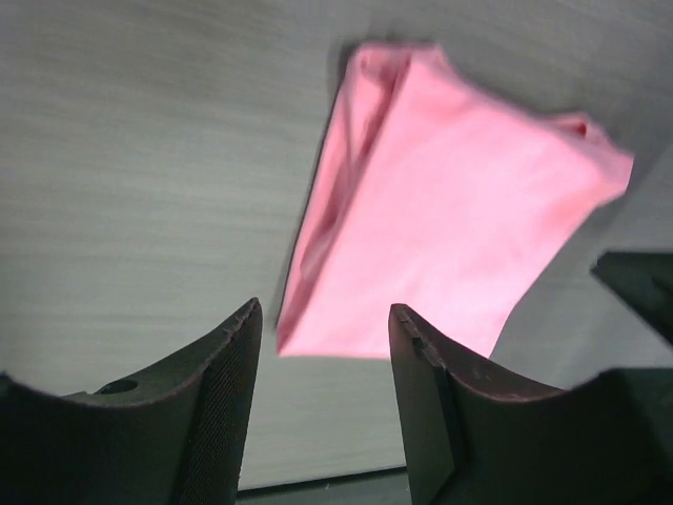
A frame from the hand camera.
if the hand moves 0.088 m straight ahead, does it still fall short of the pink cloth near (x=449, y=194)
Yes
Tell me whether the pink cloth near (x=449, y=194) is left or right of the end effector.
Right, as far as I can tell.
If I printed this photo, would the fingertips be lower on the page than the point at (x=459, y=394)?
No.
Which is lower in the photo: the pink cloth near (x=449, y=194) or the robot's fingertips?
In the photo, the robot's fingertips appear lower than the pink cloth near (x=449, y=194).
